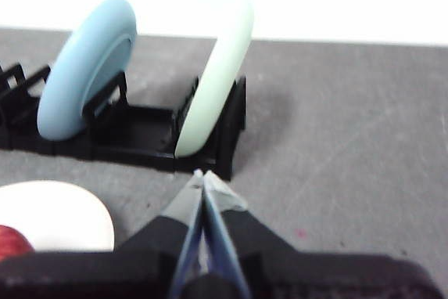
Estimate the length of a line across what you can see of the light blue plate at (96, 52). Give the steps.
Physical span ≈ 18.2 cm
Edges: (40, 134), (130, 6)
Apparent span = sqrt((130 - 40)^2 + (134 - 6)^2) = 156 px
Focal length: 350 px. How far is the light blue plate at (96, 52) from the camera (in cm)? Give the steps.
Depth = focal length * physical span / apparent span = 350 * 18.2 / 156 = 40.8 cm
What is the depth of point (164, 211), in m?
0.10
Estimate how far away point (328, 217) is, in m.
0.36
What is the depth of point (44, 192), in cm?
37.2
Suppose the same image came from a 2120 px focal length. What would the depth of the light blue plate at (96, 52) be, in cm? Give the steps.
Depth = focal length * physical span / apparent span = 2120 * 18.2 / 156 = 247.3 cm
